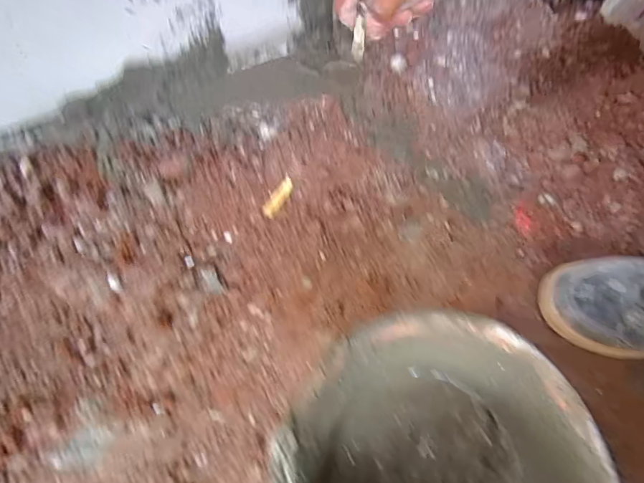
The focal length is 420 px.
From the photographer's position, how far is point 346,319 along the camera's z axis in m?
0.502

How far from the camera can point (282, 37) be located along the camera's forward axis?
56.3 centimetres

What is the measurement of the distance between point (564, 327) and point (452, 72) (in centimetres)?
37.9

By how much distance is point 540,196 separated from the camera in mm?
558

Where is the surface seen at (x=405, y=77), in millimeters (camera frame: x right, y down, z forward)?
(119, -235, 596)

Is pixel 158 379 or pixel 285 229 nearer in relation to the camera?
pixel 158 379

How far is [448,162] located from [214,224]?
1.097 feet

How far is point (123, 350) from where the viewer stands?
0.498m

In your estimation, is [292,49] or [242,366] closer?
[242,366]

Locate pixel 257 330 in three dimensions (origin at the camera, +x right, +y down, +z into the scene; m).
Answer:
(-0.078, 0.107, 0.503)

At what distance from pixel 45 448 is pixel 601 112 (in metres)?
0.800

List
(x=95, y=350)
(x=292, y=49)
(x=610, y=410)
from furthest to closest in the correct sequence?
(x=292, y=49) > (x=95, y=350) > (x=610, y=410)

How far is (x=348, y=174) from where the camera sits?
0.570m

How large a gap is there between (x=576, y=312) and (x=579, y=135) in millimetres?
271

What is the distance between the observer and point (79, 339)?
1.683 ft

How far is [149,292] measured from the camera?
523 millimetres

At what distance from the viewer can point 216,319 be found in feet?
1.685

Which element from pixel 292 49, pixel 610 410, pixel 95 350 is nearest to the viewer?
pixel 610 410

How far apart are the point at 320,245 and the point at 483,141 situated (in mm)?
279

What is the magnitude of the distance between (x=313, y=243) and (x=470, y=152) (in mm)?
258

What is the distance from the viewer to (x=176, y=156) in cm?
55.7

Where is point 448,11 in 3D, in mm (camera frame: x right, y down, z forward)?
(190, -345, 625)

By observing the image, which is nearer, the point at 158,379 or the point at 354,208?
the point at 158,379
